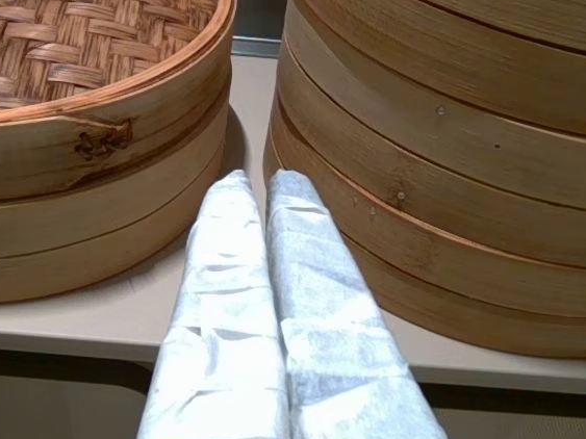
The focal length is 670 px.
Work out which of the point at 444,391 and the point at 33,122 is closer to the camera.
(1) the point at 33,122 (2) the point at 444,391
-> (1)
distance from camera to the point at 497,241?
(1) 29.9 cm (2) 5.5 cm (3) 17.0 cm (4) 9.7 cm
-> (1)
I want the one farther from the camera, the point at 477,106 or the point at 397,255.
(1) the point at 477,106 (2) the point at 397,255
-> (2)
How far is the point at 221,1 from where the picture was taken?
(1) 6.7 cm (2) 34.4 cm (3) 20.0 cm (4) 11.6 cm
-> (2)
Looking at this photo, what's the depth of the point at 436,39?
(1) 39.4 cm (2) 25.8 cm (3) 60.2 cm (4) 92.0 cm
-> (2)
